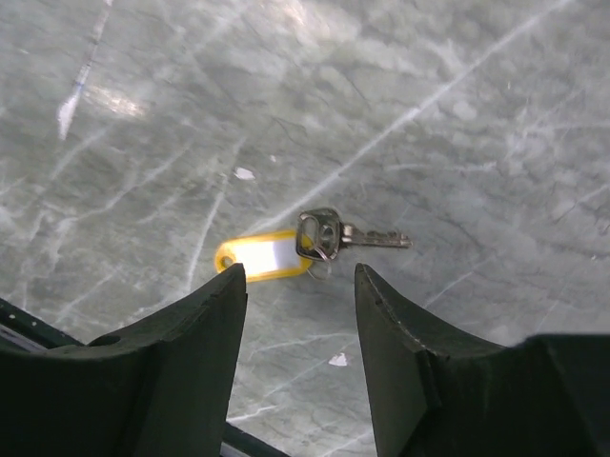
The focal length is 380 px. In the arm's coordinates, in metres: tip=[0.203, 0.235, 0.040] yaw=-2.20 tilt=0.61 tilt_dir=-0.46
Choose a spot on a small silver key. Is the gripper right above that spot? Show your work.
Small silver key: pixel (322, 233)
Where the gripper would land: (309, 249)
Error right in the picture ≈ 0.006 m
Error up in the picture ≈ 0.007 m
Picture right, in the arm's axes = (cos(yaw), sin(yaw)) = (cos(-2.20), sin(-2.20)) = (-0.589, -0.808)
Picture up, in the arm's axes = (-sin(yaw), cos(yaw)) = (0.808, -0.589)
Move = error right × picture right + error up × picture up = 0.006 × (-0.589, -0.808) + 0.007 × (0.808, -0.589) = (0.002, -0.009) m
Target = tip + move = (0.203, 0.235) + (0.002, -0.009) = (0.205, 0.226) m
Distance to move = √(0.002² + (-0.009)²) = 0.009 m
Lined up (within 0.02 m)? 0.009 < 0.02, so yes
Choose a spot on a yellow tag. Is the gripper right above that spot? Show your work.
Yellow tag: pixel (268, 256)
Where the gripper would land: (309, 249)
Error right in the picture ≈ -0.020 m
Error up in the picture ≈ -0.005 m
Picture right, in the arm's axes = (cos(yaw), sin(yaw)) = (cos(-2.20), sin(-2.20)) = (-0.589, -0.808)
Picture up, in the arm's axes = (-sin(yaw), cos(yaw)) = (0.808, -0.589)
Move = error right × picture right + error up × picture up = -0.020 × (-0.589, -0.808) + (-0.005) × (0.808, -0.589) = (0.008, 0.019) m
Target = tip + move = (0.203, 0.235) + (0.008, 0.019) = (0.211, 0.254) m
Distance to move = √(0.008² + 0.019²) = 0.021 m
Lined up (within 0.02 m)? 0.021 ≥ 0.02, so no
